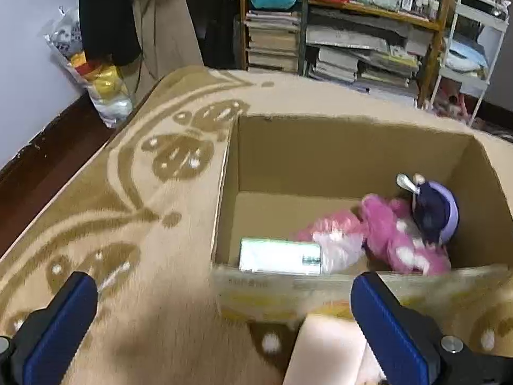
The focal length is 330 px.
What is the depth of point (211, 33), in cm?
114.0
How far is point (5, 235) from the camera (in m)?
0.933
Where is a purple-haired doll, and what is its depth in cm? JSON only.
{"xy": [435, 206], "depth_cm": 24.1}
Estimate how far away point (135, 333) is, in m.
0.265
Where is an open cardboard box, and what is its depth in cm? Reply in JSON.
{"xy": [342, 150], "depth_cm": 29.8}
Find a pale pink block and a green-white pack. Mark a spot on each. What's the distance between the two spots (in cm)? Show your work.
Pale pink block: pixel (323, 369), depth ~ 20.3 cm
Green-white pack: pixel (280, 257), depth ~ 20.8 cm
Difference across the image ~ 9.3 cm
Depth difference = 20.8 - 20.3 = 0.5 cm
Straight-line distance = sqrt(difference across the image**2 + depth difference**2) = sqrt(9.3**2 + 0.5**2) = 9.3 cm
